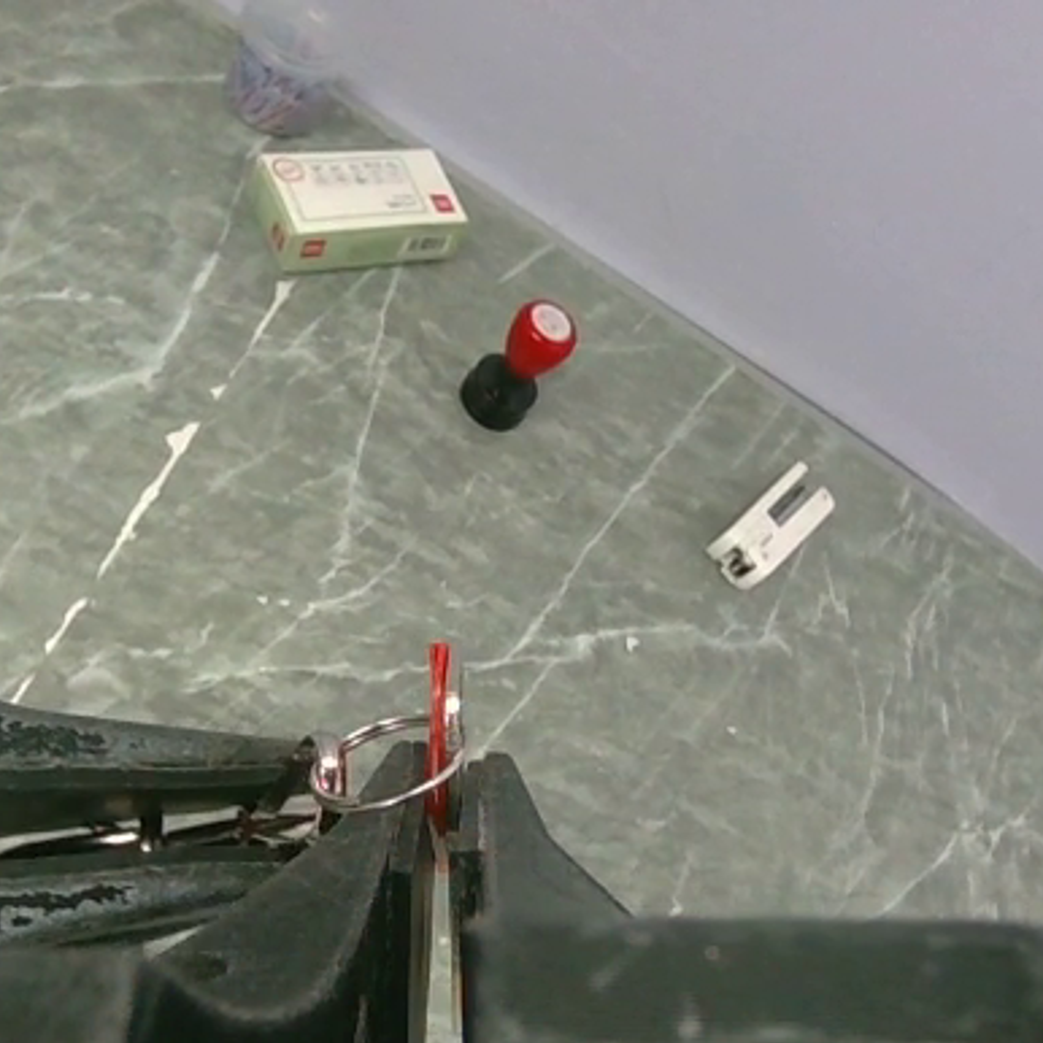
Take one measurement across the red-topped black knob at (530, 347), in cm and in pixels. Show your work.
True span ≈ 8.0 cm
Edge pixels: (478, 419), (561, 306)
Apparent span = √((561 − 478)² + (419 − 306)²) = 140 px
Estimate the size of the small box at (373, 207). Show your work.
True span ≈ 11.5 cm
Edge pixels: (261, 214), (458, 202)
Apparent span = √((458 − 261)² + (214 − 202)²) = 197 px
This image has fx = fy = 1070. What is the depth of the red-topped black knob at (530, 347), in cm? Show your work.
Depth = focal length × true span / apparent span = 1070 × 8.0 / 140 = 61.1 cm
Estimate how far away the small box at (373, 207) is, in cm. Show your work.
Depth = focal length × true span / apparent span = 1070 × 11.5 / 197 = 62.5 cm
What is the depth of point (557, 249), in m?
0.702
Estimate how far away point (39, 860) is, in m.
0.113
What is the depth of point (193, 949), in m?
0.078
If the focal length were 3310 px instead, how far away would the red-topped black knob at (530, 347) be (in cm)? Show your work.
Depth = focal length × true span / apparent span = 3310 × 8.0 / 140 = 189.1 cm
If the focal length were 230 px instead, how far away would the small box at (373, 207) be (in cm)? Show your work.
Depth = focal length × true span / apparent span = 230 × 11.5 / 197 = 13.4 cm
